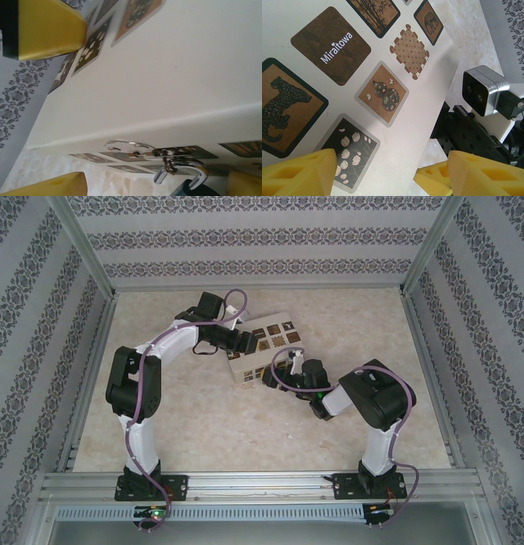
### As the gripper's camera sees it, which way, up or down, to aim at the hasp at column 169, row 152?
up

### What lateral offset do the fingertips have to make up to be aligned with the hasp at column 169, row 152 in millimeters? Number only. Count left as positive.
-4

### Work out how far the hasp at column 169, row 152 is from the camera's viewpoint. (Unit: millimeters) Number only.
74

